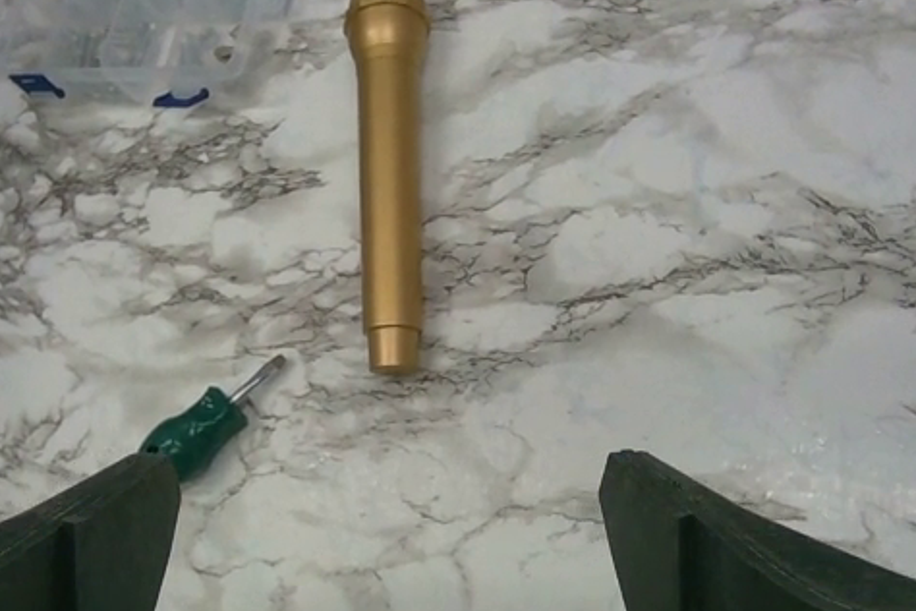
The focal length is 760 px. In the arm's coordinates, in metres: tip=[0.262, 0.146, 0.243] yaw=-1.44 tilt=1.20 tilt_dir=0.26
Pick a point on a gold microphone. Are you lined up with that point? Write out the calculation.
Gold microphone: pixel (385, 20)
Where the gripper would land if lowered vertically: (557, 555)
Offset right in the image ~ -0.068 m
Offset up in the image ~ 0.284 m
Image right, in the arm's axes = (cos(yaw), sin(yaw)) = (cos(-1.44), sin(-1.44)) = (0.130, -0.991)
Image up, in the arm's axes = (-sin(yaw), cos(yaw)) = (0.991, 0.130)
Move = offset right * image right + offset up * image up = -0.068 * (0.130, -0.991) + 0.284 * (0.991, 0.130) = (0.273, 0.104) m
Goal = tip + move = (0.262, 0.146) + (0.273, 0.104) = (0.535, 0.250) m
Length of the move = sqrt(0.273**2 + 0.104**2) = 0.292 m
Lined up (within 0.02 m)? 0.292 >= 0.02, so no
